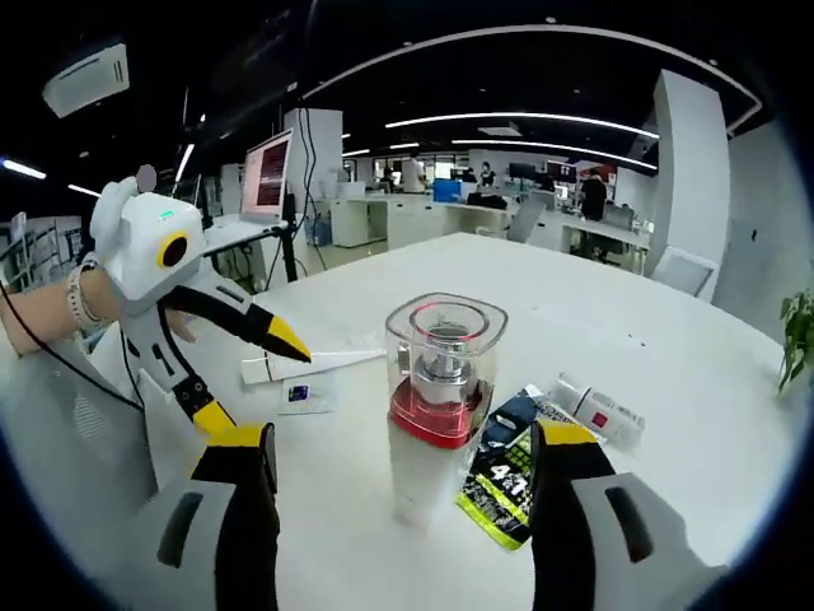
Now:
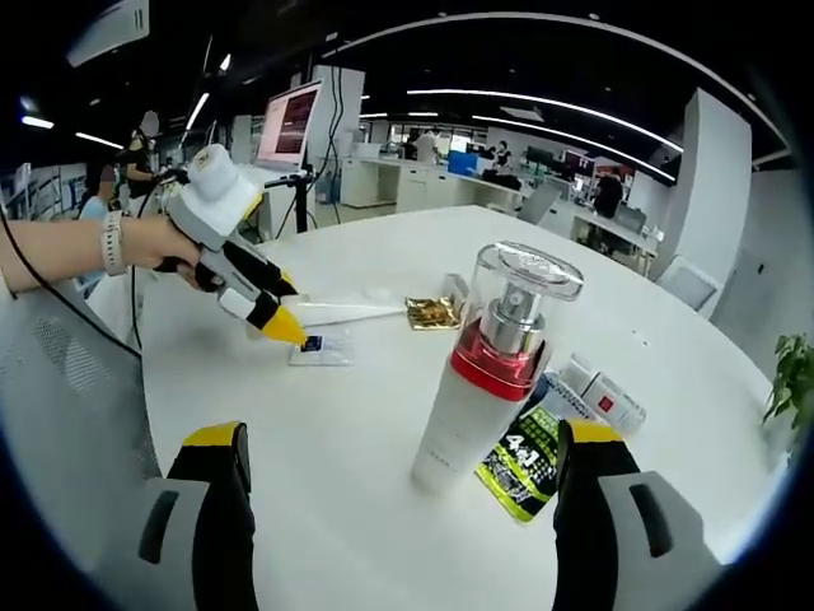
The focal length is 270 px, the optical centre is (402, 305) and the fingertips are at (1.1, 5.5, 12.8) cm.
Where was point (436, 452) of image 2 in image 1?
[404, 492]
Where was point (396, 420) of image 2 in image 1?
[380, 462]
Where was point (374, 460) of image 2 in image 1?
[359, 499]
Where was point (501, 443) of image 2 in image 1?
[485, 475]
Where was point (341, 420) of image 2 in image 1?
[327, 464]
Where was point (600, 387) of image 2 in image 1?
[592, 404]
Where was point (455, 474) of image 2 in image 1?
[427, 508]
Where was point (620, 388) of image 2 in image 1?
[613, 402]
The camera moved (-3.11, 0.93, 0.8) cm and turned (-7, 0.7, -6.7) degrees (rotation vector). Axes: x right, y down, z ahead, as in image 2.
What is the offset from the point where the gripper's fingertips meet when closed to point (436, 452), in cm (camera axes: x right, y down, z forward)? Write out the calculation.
In image 1: (404, 492)
Lens distortion: too large to triangulate
Depth by eye ≈ 13.4 cm
Right of the camera ≈ 1.9 cm
Down from the camera ≈ 8.2 cm
From the fingertips = (right, down, depth) - fingertips = (1.9, 8.2, 13.4) - (1.1, 5.5, 12.8) = (0.8, 2.7, 0.6) cm
Between the fingers? no
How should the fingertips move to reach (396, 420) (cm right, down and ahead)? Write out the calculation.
In image 1: (380, 462)
Lens distortion: too large to triangulate
Depth by eye ≈ 21.2 cm
Right of the camera ≈ -0.6 cm
Down from the camera ≈ 9.6 cm
From the fingertips = (right, down, depth) - fingertips = (-0.6, 9.6, 21.2) - (1.1, 5.5, 12.8) = (-1.7, 4.1, 8.4) cm
Between the fingers? no
